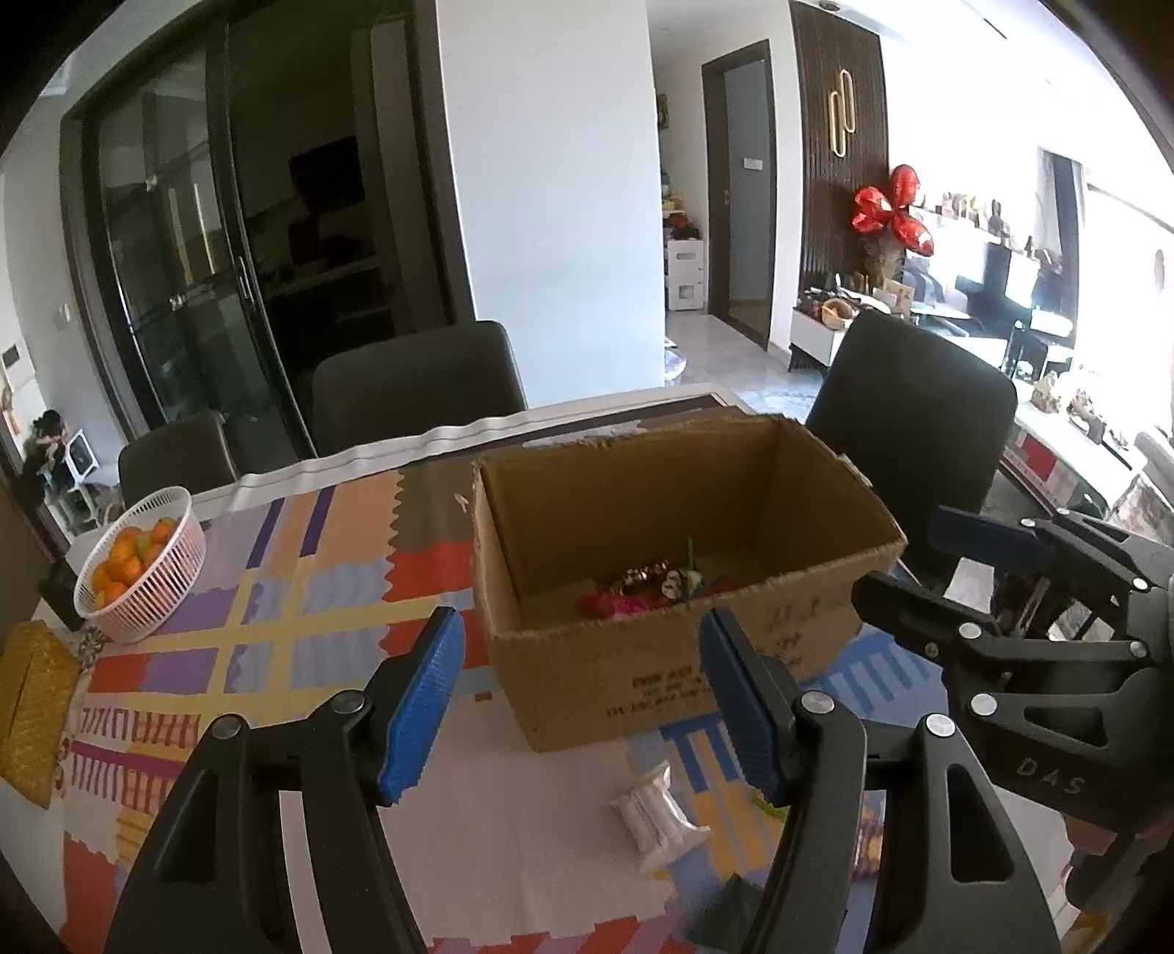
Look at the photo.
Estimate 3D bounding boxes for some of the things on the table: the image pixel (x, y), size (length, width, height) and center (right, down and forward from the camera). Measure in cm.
1. white plastic packet: [662, 832], [6.0, 4.5, 2.8], [4.3, 20.7, 21.3] cm

